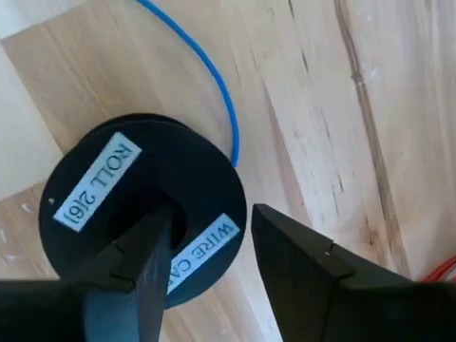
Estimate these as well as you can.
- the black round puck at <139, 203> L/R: left
